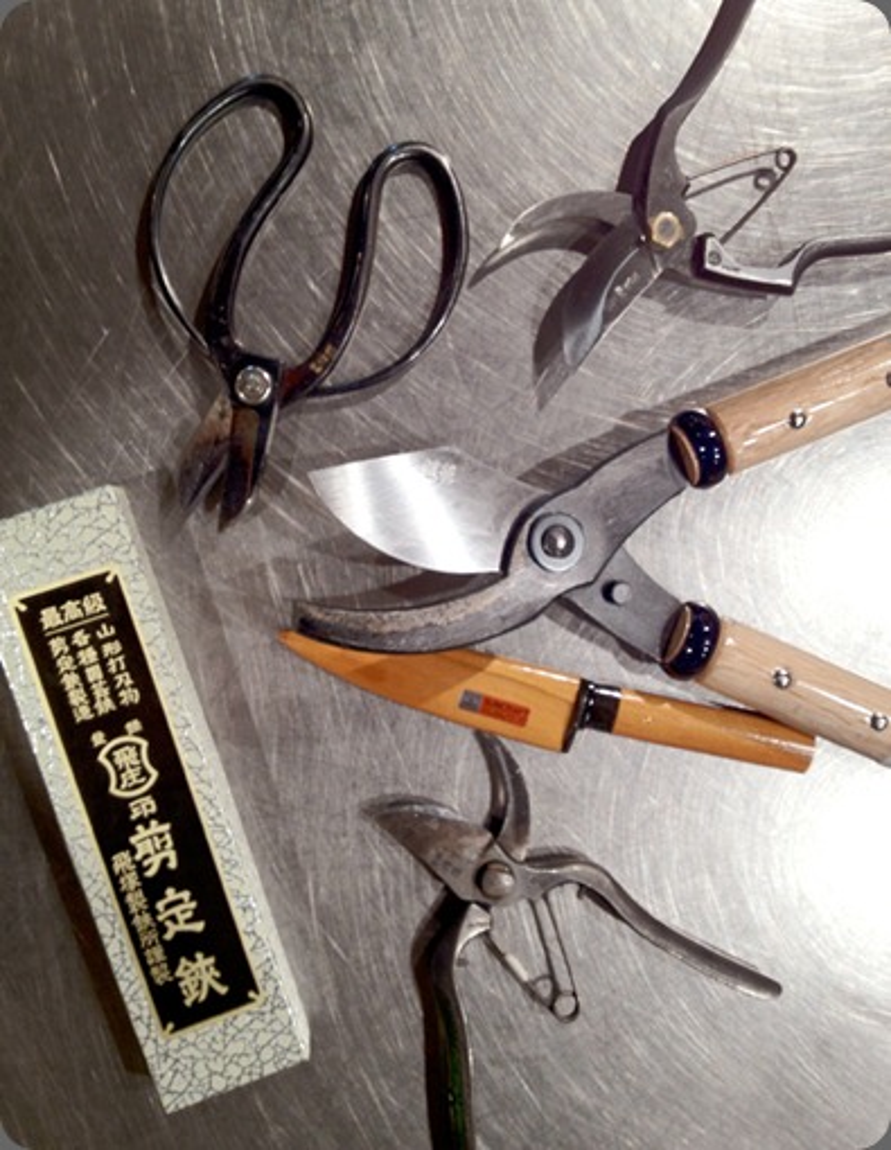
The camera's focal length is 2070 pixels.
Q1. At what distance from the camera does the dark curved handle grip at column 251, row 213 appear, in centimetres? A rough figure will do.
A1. Approx. 81 centimetres.

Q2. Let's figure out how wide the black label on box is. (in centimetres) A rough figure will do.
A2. Approx. 4 centimetres.

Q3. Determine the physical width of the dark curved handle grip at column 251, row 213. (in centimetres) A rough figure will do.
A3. Approx. 5 centimetres.

